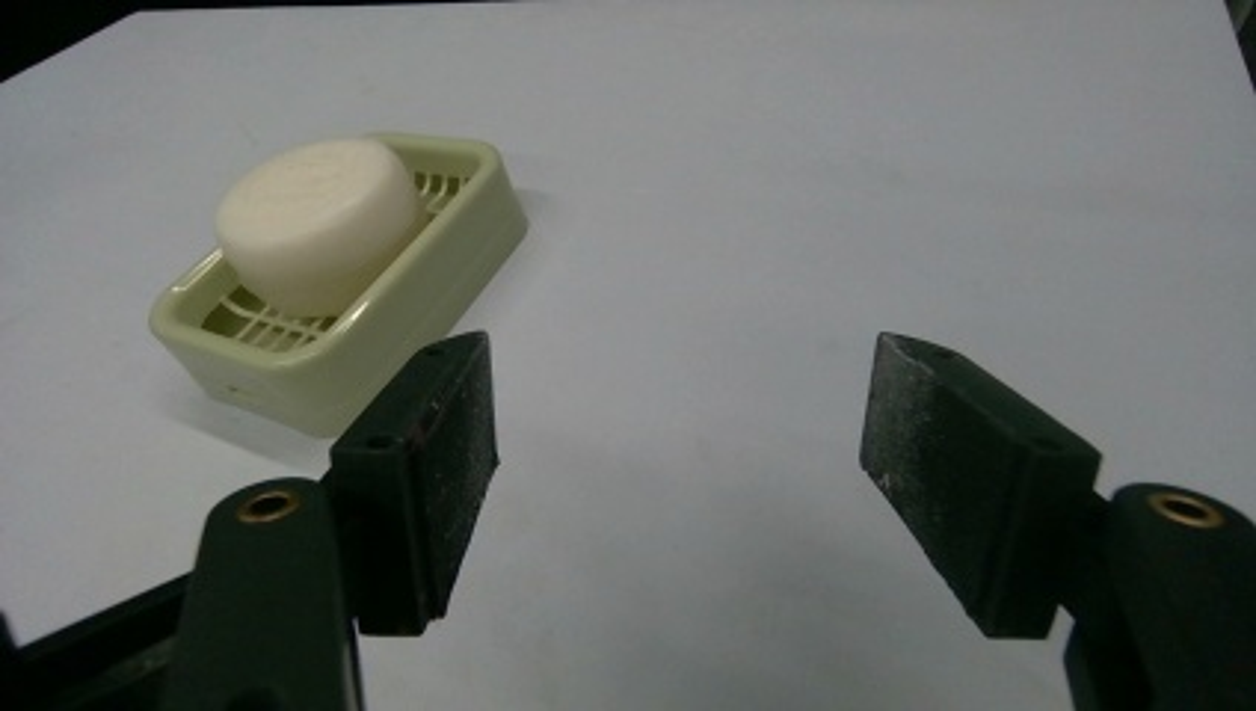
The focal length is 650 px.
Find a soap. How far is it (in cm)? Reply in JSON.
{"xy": [318, 223], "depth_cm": 19.6}
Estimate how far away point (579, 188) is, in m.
0.28
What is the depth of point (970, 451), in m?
0.08
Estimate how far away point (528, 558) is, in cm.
16.9
